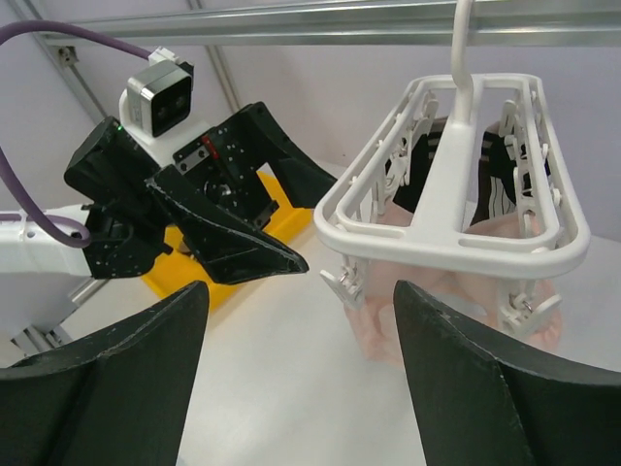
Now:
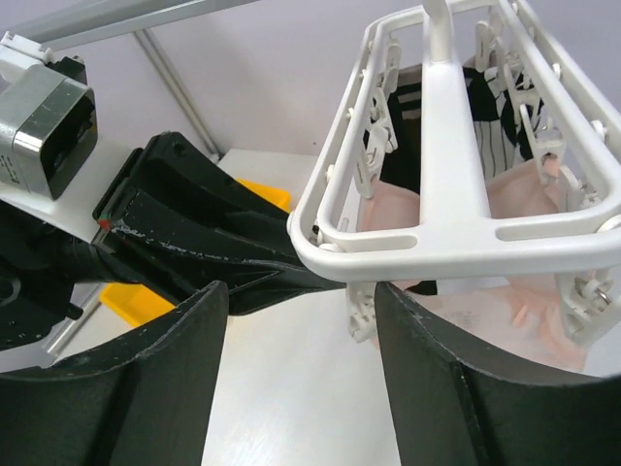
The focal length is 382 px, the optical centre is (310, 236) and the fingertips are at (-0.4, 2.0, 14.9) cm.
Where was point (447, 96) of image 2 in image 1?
[458, 149]
